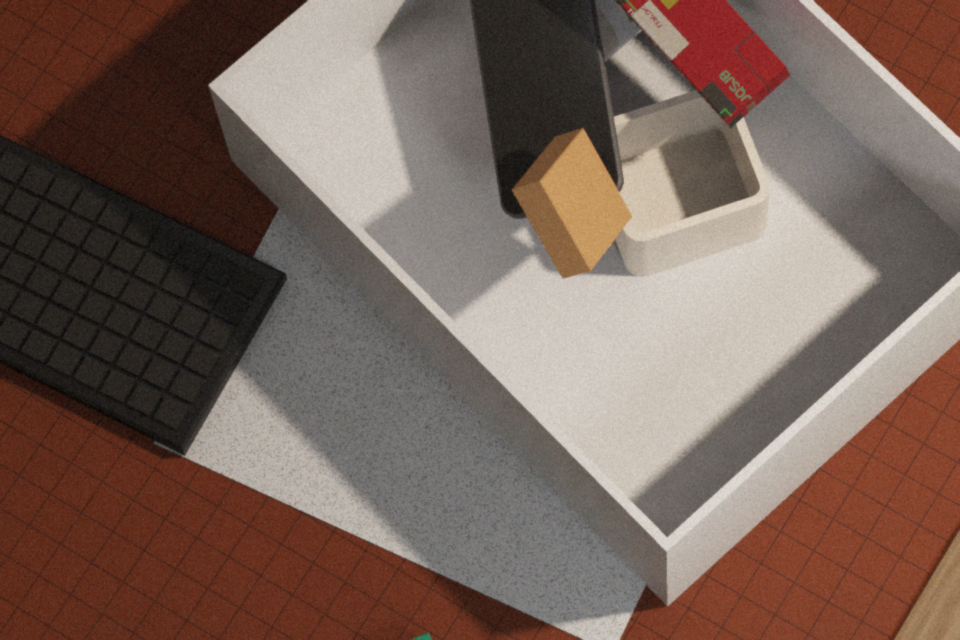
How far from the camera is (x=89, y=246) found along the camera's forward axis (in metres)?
2.233

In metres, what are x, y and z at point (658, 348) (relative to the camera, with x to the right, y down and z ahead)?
(0.110, 0.018, 2.207)

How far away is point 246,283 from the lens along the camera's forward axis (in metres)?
2.219

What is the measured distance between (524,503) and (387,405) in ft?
0.347

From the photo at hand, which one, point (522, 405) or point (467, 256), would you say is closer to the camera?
point (522, 405)

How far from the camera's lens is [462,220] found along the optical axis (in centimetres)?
224.2

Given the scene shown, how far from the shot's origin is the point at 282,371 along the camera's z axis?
7.272 ft

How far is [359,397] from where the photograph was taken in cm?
220.8

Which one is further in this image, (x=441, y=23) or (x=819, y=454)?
(x=441, y=23)

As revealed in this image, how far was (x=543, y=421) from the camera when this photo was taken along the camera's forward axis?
2072 millimetres

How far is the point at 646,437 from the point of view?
2188 mm

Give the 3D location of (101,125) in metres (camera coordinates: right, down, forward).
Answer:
(-0.241, -0.124, 2.280)

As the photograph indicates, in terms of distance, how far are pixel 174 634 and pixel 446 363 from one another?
23.2cm

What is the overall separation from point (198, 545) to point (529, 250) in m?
0.276

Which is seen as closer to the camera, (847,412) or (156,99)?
(847,412)

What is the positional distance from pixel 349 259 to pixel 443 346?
9.0 cm

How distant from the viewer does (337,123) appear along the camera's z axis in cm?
226.9

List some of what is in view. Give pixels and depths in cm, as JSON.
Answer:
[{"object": "box", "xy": [572, 203], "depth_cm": 211.7}]
